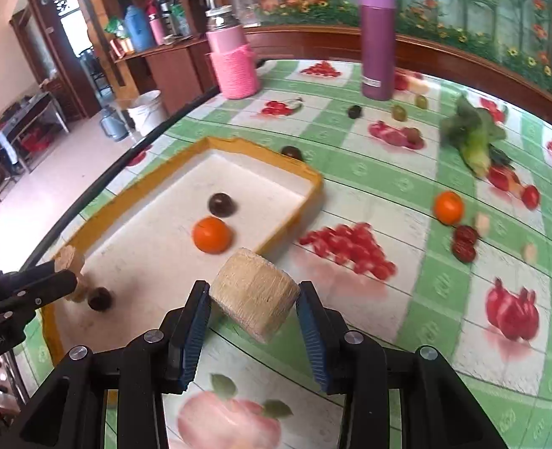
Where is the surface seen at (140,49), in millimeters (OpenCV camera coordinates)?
(-887, -1200, 1284)

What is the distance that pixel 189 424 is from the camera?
0.149 m

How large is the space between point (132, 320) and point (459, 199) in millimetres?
344

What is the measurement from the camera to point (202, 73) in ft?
4.225

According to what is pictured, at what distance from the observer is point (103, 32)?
4.154ft

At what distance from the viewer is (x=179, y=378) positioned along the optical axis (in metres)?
0.062

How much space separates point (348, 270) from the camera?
22.1cm

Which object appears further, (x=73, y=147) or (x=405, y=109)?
(x=73, y=147)

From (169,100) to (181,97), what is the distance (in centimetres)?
14.0

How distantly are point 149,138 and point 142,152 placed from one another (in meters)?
0.035

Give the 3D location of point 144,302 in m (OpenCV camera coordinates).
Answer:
(-0.126, 0.076, 0.219)

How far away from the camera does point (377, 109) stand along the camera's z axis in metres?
0.382

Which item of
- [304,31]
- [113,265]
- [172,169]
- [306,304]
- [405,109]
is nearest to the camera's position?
[306,304]

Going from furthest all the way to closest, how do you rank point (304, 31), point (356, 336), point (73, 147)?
point (73, 147) > point (304, 31) > point (356, 336)

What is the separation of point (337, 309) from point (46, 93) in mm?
3979

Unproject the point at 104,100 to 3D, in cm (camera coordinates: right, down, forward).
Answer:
(-256.4, -190.0, 297.2)

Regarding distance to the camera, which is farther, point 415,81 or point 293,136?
point 415,81

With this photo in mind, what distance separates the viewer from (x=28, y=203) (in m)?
1.712

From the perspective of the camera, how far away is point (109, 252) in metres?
0.261

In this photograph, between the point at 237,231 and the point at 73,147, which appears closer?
the point at 237,231

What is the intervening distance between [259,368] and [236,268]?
11.7 centimetres

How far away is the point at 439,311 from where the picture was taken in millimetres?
184

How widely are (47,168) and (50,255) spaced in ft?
9.722
